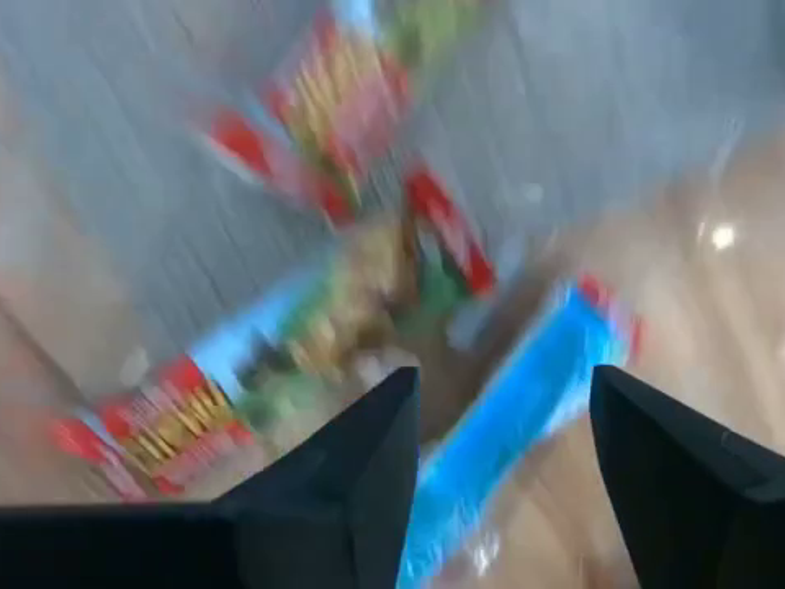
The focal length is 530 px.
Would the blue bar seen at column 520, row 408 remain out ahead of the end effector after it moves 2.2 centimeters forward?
yes
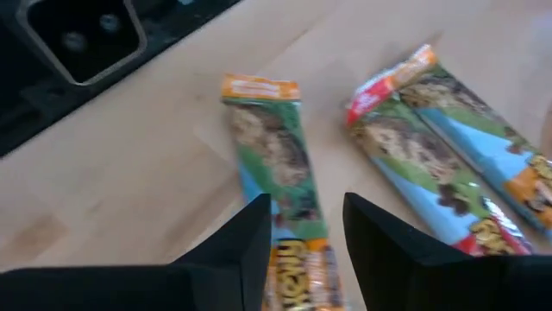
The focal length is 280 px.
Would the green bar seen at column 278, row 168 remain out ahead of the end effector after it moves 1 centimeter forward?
yes
